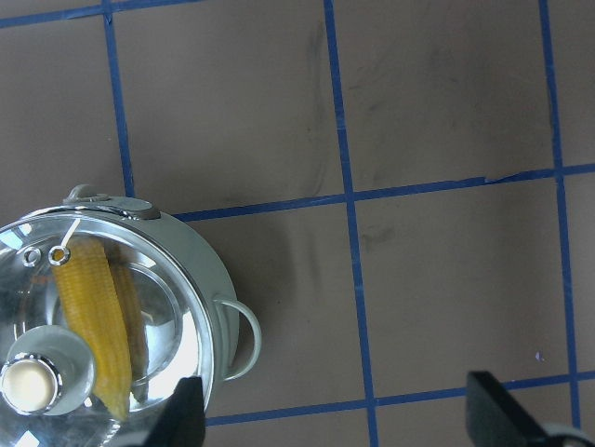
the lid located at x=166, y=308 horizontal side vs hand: Left
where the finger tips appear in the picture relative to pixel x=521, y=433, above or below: Above
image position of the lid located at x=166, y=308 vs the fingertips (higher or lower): Higher
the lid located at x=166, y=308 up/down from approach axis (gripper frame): Down: 2.2 in
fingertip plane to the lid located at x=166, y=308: 11.0 in
